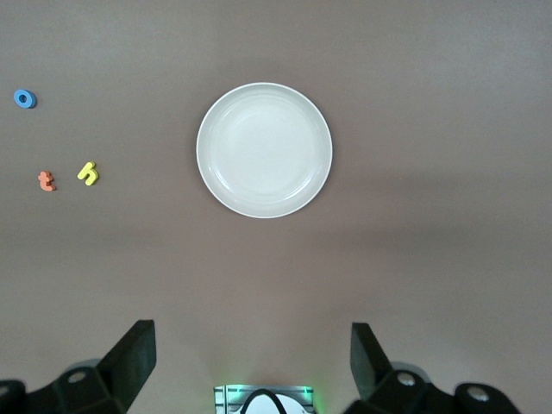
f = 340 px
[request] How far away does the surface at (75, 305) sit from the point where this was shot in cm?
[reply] 60.0 cm
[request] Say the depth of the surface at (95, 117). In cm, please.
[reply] 49.4 cm
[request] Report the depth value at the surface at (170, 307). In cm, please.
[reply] 60.1 cm
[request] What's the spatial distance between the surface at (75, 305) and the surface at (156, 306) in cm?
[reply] 14.8 cm
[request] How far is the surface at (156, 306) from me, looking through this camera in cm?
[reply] 60.1 cm
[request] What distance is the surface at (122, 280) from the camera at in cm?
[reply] 58.4 cm
